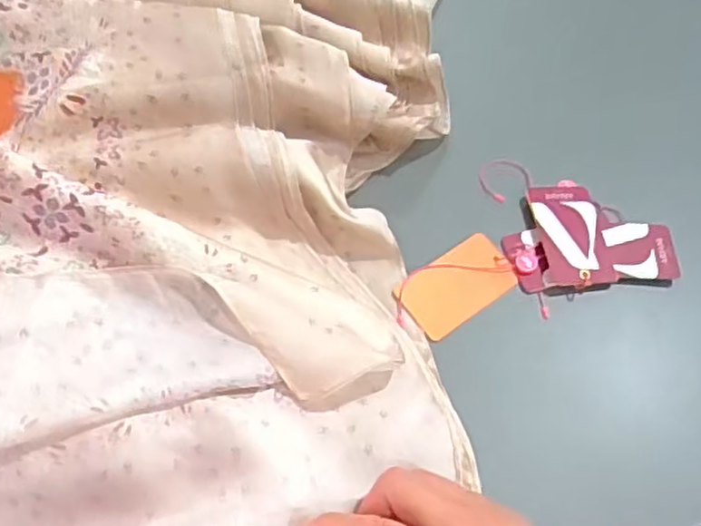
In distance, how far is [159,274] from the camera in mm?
386

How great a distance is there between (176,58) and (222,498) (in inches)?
10.59

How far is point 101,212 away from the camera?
1.257 feet

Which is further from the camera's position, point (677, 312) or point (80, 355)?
point (677, 312)

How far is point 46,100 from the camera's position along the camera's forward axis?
43.1cm

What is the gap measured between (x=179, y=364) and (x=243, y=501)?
80 mm

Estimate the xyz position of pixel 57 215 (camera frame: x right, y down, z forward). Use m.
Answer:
(-0.164, -0.027, 0.383)

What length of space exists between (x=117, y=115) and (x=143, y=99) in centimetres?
2.1

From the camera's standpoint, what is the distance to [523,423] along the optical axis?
70.4 cm

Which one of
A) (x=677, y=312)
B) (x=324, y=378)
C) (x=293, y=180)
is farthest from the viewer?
(x=677, y=312)

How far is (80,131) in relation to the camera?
43.7 centimetres

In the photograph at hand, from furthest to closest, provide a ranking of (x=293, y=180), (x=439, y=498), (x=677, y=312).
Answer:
(x=677, y=312), (x=293, y=180), (x=439, y=498)

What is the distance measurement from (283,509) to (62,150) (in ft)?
0.865

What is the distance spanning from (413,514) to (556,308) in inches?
15.86

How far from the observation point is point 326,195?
0.428 m

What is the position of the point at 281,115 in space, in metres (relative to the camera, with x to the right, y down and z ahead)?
(-0.046, -0.099, 0.456)

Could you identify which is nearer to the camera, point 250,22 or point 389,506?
point 389,506

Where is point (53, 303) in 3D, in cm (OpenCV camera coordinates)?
(-16.1, 2.2, 36.9)

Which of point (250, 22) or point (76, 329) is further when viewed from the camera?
point (250, 22)

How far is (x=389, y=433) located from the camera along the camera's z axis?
385 millimetres

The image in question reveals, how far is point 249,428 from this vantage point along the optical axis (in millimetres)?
366

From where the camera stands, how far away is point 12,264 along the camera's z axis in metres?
0.376

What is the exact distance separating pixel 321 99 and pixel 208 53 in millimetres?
77
